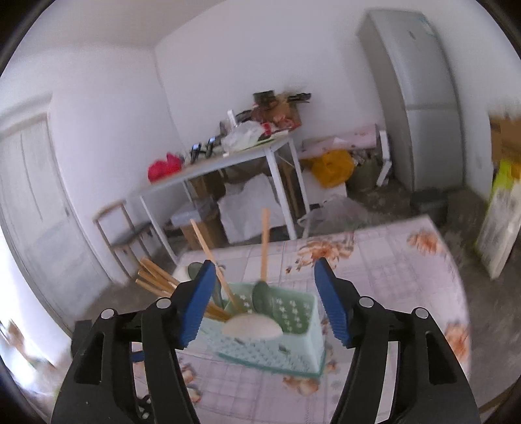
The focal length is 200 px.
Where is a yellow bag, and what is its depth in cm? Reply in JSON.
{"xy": [331, 166], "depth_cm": 152.0}
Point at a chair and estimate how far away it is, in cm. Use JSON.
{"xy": [123, 235], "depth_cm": 152.0}
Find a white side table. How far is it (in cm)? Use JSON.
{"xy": [227, 160], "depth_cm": 96.2}
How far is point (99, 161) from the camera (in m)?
1.422
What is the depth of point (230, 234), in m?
1.583
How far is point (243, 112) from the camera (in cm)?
195.7
